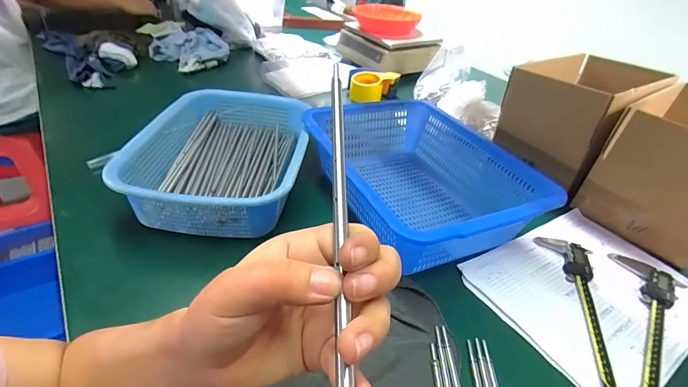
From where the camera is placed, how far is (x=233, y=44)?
3.616 feet

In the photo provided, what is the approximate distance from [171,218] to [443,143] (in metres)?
0.472

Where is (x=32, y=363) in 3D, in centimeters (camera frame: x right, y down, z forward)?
(-22.1, 12.0, 25.6)

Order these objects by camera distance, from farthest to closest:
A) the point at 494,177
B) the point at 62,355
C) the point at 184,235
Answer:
1. the point at 494,177
2. the point at 184,235
3. the point at 62,355

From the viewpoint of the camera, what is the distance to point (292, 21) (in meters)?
1.330

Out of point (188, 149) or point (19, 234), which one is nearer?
point (188, 149)

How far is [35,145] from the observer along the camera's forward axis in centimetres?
107.4

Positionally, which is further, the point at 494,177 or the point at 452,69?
the point at 452,69

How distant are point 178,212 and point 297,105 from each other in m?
0.315

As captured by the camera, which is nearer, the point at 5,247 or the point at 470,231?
the point at 470,231

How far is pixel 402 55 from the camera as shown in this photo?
101.3 centimetres

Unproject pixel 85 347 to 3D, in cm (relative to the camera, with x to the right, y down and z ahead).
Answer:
(-19.1, 11.4, 26.7)

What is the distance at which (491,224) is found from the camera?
41.8cm

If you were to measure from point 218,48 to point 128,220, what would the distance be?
670 millimetres

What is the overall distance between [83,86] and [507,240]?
2.949 ft

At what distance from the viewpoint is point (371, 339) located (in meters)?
0.147

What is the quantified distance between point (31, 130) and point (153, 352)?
115.1 cm

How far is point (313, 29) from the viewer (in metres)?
1.350

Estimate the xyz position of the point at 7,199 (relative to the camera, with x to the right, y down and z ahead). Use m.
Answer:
(-1.250, 0.023, 1.341)

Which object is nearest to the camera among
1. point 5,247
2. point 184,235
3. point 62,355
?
point 62,355

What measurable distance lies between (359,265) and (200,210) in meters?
0.353

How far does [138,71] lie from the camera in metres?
0.919

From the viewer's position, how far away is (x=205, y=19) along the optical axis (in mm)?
1035
